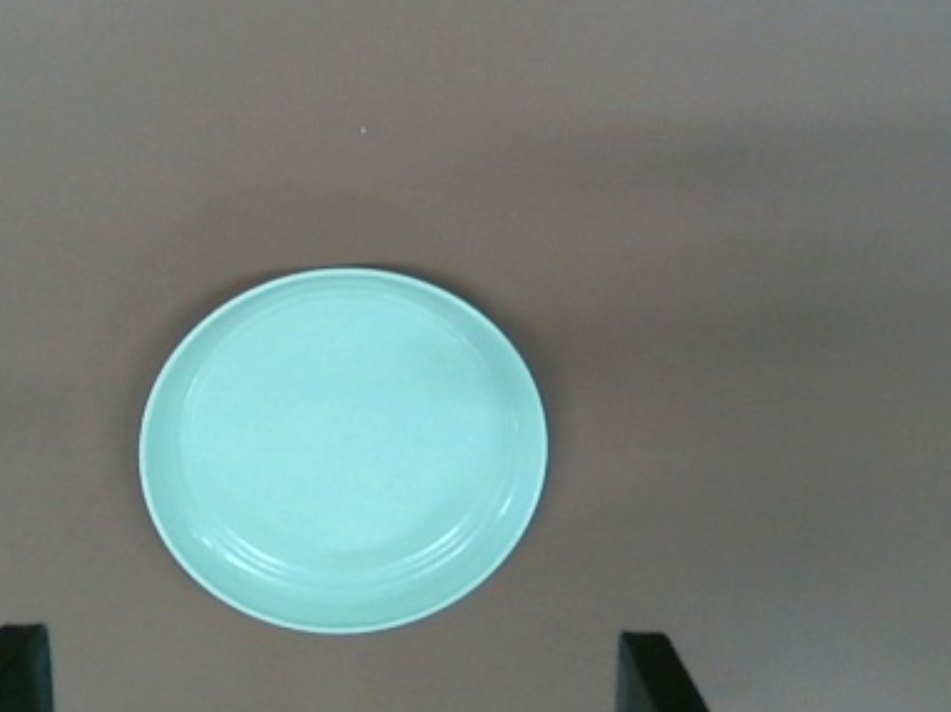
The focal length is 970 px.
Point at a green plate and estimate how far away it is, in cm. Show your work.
Location: (342, 429)
Endpoints: (140, 450), (546, 450)
Apparent size = 546 - 140 = 406 px
Real size ≈ 19.8 cm
Distance = focal length * real size / apparent size = 970 * 19.8 / 406 = 47.3 cm
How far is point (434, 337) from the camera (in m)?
0.48
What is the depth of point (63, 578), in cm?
50.9
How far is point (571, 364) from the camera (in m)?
0.49
